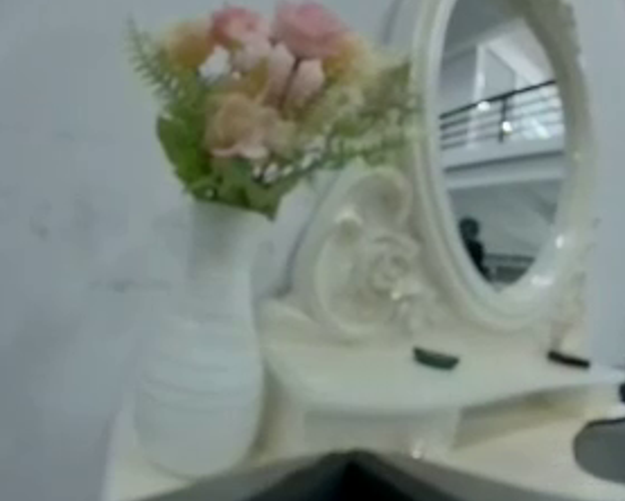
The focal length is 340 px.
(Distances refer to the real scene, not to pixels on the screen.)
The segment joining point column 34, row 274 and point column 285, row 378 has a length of 240 millimeters.
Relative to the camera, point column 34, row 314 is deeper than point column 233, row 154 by 82 millimeters.
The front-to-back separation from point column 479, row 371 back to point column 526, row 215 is 229 millimeters.
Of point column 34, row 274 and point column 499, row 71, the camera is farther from point column 499, row 71.
